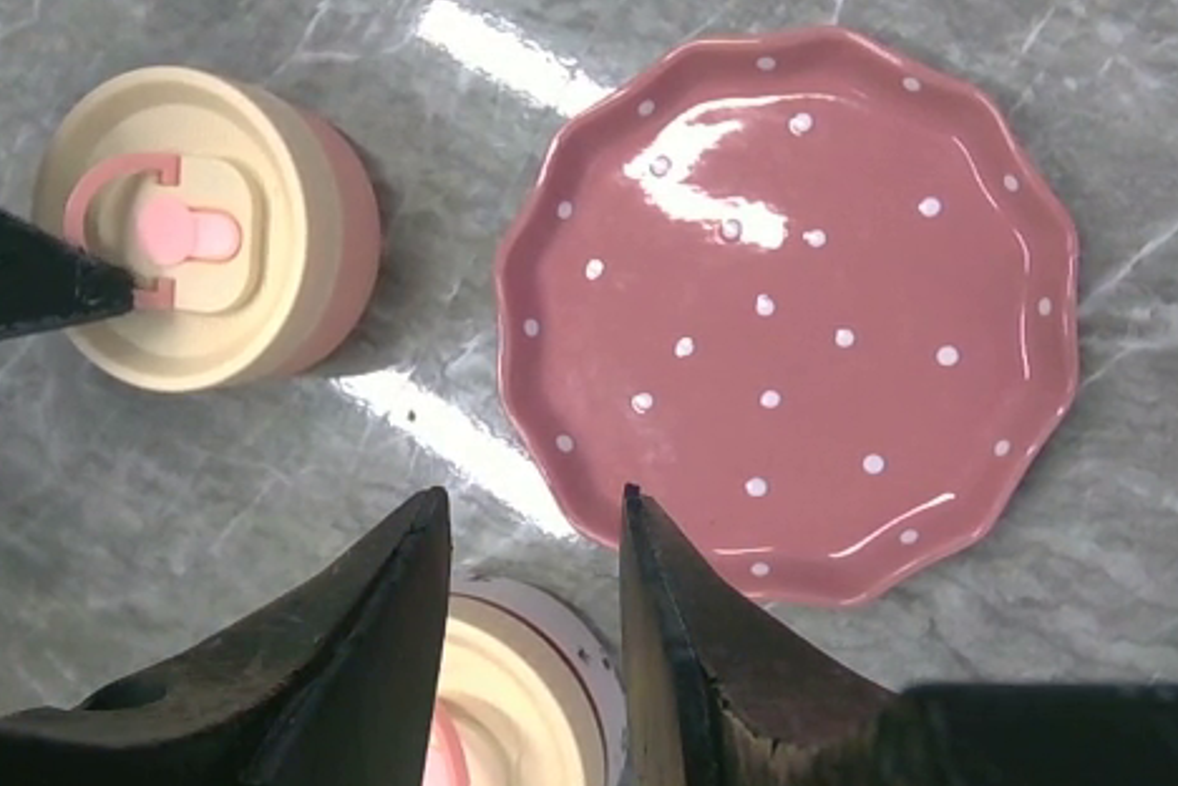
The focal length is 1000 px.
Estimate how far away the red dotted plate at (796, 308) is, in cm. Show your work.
Physical size: about 19.1 cm
Opposite edges: (532, 199), (1051, 433)
Size in the image = sqrt((1051 - 532)^2 + (433 - 199)^2) = 569 px
Depth = focal length * physical size / size in the image = 1000 * 19.1 / 569 = 33.6 cm
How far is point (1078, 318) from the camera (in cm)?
32.7
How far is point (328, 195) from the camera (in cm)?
35.7
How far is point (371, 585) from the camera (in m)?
0.105
